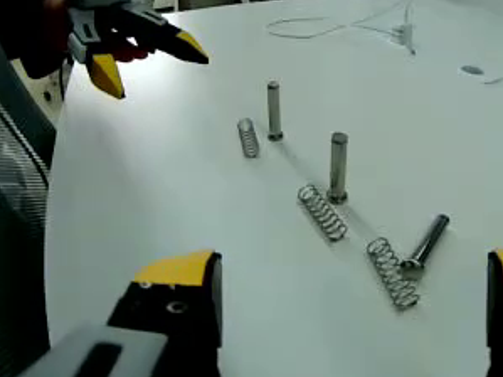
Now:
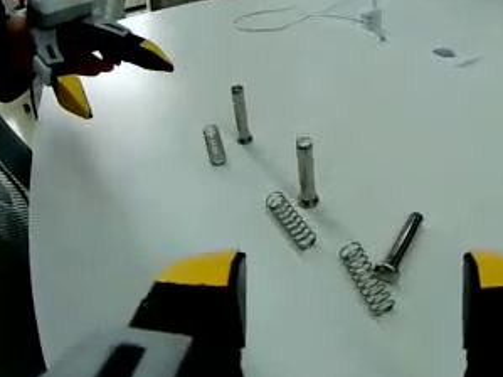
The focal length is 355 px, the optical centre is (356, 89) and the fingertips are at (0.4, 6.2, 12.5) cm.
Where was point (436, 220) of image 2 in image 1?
[458, 224]
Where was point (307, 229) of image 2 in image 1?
[338, 222]
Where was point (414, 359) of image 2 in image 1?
[435, 355]
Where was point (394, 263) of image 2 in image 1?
[420, 260]
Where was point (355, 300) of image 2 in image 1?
[380, 294]
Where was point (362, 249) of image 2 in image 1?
[389, 245]
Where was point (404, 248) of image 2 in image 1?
[430, 247]
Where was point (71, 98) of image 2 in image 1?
[104, 77]
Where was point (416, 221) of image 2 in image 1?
[442, 222]
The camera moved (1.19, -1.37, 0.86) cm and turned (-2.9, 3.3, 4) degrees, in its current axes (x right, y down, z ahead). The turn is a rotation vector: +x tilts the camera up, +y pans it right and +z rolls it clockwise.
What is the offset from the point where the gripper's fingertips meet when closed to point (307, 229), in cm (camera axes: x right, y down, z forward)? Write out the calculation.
Same point in image 1: (338, 222)
Lens distortion: small
With the camera's turn undone = (338, 222) rotated by (2.9, -3.3, -4) degrees = (327, 204)
Disparity in y = 204 − 229 = -25 px
Pixels from centre = 204 − 89 = 115 px
Depth = (focal length × move down − pixels from centre × move ahead) / disparity = (355 × (-1.37) − 115 × 0.86) / (-25) = (-486.35 − 98.9) / (-25) = -585.25 / (-25) = 23.4 cm
Right of the camera ≈ -3.4 cm
Down from the camera ≈ 9.8 cm
Offset = (right, down, depth) − fingertips = (-3.4, 9.8, 23.4) − (0.4, 6.2, 12.5) = (-3.8, 3.6, 10.9) cm
Between the fingers? no
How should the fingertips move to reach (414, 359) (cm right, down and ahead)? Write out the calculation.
Same point in image 1: (435, 355)
Lens distortion: too large to triangulate
Estimated depth ≈ 15.1 cm
Right of the camera ≈ 3.2 cm
Down from the camera ≈ 14.7 cm
Offset = (right, down, depth) − fingertips = (3.2, 14.7, 15.1) − (0.4, 6.2, 12.5) = (2.8, 8.5, 2.6) cm
Between the fingers? no
